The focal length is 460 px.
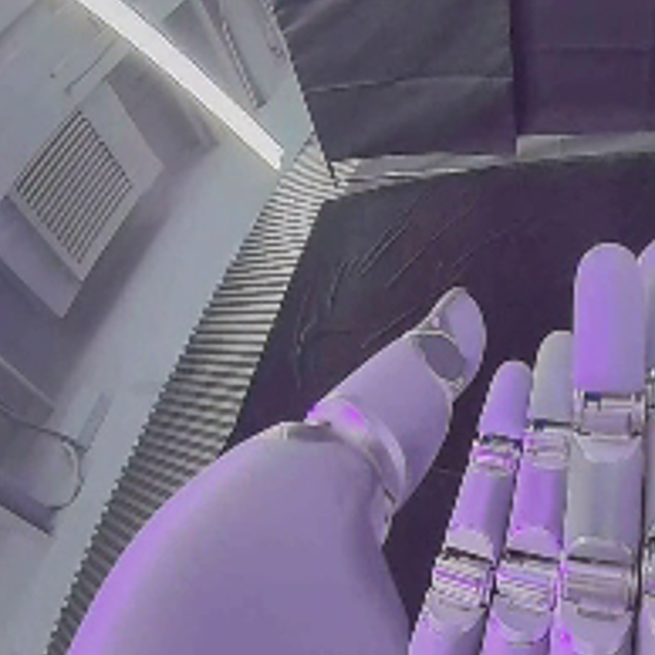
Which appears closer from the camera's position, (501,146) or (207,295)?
(501,146)

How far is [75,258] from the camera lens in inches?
69.54

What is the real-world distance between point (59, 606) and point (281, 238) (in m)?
1.201

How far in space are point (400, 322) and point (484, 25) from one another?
0.669 metres

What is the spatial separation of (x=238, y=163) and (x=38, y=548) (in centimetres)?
158.2

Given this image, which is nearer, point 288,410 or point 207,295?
point 288,410

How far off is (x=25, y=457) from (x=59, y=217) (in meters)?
0.772

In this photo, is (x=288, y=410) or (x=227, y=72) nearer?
(x=288, y=410)

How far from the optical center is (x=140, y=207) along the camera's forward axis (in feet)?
6.728

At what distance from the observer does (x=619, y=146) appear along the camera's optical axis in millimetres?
1110

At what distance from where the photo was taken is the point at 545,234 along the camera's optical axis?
1.043m

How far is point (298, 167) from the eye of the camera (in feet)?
6.145

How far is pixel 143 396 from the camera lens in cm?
150.1

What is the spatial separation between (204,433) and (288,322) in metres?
0.343

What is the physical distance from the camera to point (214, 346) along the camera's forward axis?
56.56 inches

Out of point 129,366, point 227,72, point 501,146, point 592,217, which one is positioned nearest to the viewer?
point 592,217

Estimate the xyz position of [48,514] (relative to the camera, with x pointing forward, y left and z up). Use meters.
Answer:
(1.404, 1.004, -0.472)

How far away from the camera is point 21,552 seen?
136.0 centimetres

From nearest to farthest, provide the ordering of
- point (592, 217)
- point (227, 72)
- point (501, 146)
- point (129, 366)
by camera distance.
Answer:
1. point (592, 217)
2. point (501, 146)
3. point (129, 366)
4. point (227, 72)

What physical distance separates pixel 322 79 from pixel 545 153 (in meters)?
0.688

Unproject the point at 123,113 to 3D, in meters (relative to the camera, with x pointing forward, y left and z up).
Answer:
(1.877, 0.876, 0.776)

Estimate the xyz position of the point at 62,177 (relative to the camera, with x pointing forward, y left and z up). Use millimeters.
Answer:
(1687, 1047, 525)

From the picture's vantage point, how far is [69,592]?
3.829 ft
